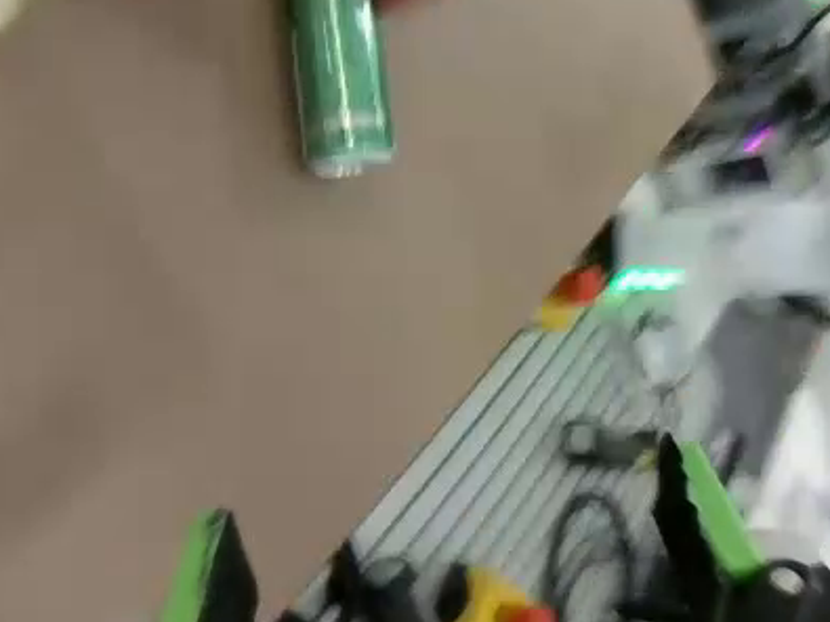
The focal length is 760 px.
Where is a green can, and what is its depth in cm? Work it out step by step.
Location: (335, 30)
Endpoints: (294, 66), (384, 55)
Size in pixels = √((384 − 294)² + (66 − 55)²) = 91 px
Real size ≈ 5.1 cm
Depth = focal length × real size / size in pixels = 760 × 5.1 / 91 = 42.6 cm
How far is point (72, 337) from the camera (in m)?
0.332
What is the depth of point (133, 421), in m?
0.350
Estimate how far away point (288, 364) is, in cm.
42.0
